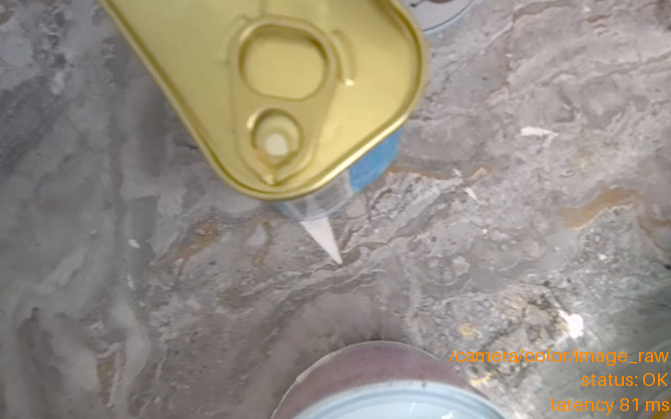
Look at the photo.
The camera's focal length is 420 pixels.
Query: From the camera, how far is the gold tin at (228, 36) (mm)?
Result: 108 mm.
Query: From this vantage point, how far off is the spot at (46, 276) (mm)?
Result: 151 mm.
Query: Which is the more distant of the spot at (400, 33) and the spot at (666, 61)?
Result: The spot at (666, 61).
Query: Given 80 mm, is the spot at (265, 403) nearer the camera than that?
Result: No.
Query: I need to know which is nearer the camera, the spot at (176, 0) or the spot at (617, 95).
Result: The spot at (176, 0).
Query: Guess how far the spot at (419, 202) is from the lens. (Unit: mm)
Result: 146 mm.
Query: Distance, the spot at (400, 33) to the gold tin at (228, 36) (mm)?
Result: 40 mm.
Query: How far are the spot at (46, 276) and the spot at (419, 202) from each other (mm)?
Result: 124 mm.
